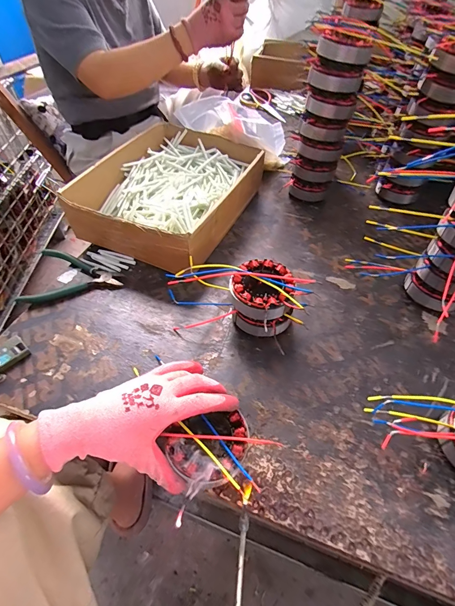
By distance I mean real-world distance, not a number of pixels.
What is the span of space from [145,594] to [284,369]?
25.87 inches

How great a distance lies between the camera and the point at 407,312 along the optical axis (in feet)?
1.663

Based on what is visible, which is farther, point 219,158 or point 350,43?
point 219,158

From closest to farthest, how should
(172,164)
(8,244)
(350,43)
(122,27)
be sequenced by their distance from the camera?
(350,43) < (172,164) < (122,27) < (8,244)

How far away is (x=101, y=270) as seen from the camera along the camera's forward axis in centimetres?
53.1

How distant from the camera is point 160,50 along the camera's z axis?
2.188 ft

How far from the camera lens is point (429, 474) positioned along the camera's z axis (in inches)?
14.10

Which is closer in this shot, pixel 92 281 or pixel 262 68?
pixel 92 281

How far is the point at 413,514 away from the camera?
33.3 cm

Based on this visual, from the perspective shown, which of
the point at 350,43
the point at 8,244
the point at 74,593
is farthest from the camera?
the point at 8,244

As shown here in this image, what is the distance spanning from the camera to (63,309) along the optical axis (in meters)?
0.486

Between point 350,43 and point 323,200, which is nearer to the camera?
point 350,43

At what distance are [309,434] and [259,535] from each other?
370mm

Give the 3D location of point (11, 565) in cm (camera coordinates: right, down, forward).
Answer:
(-20.2, 24.6, 30.8)

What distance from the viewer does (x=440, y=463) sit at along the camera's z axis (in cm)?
36.5

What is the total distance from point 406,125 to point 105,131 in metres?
0.738

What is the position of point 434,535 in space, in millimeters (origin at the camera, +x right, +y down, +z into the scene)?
(202, 227, 322)

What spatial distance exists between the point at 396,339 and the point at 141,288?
386 millimetres

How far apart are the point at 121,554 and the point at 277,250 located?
76.1cm

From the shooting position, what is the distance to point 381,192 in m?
0.701

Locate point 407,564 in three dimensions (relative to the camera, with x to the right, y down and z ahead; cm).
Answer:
(16.8, 24.4, 30.7)

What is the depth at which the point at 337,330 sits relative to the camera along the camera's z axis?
0.481m

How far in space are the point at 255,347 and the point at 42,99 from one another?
1.000 metres
